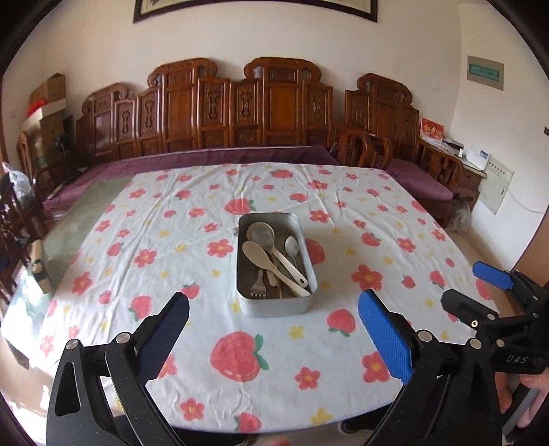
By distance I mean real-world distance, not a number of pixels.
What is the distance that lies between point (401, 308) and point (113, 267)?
1.959 feet

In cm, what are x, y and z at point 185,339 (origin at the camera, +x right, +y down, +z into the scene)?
(-13.6, 16.1, 27.3)

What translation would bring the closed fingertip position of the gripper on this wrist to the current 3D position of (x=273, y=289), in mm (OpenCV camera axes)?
(-1, 61, 225)

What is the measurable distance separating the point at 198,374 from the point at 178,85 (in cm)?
155.4

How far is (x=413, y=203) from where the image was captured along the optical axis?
634mm

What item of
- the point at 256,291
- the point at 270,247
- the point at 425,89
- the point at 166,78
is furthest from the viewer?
the point at 425,89

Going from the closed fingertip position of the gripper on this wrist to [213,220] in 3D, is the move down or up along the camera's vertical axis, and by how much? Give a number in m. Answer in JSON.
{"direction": "up", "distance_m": 0.066}

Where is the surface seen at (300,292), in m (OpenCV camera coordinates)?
(0.043, 0.095, 0.334)

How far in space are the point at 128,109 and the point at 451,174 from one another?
2.365 m

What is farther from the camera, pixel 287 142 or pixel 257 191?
pixel 287 142

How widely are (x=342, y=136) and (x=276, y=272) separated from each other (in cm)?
105.4

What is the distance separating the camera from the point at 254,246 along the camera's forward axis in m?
0.384

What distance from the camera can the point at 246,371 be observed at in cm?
24.5

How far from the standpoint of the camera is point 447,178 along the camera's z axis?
1071 mm

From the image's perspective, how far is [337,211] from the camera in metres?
0.554

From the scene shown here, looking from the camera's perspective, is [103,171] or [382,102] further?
[382,102]

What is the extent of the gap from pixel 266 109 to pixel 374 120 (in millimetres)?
796

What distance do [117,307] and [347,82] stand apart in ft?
5.623

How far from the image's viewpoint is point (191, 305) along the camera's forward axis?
1.056 ft

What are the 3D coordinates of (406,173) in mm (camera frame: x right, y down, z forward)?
(825, -378, 1095)

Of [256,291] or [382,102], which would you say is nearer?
[256,291]

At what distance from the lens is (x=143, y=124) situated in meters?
1.148

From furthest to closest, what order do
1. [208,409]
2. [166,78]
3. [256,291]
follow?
[166,78] → [256,291] → [208,409]

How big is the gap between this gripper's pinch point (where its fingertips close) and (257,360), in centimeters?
19.5

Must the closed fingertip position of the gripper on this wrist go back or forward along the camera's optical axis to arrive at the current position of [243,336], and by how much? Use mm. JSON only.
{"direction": "forward", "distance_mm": 157}

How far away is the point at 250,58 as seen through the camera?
104.7 cm

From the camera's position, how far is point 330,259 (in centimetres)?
41.6
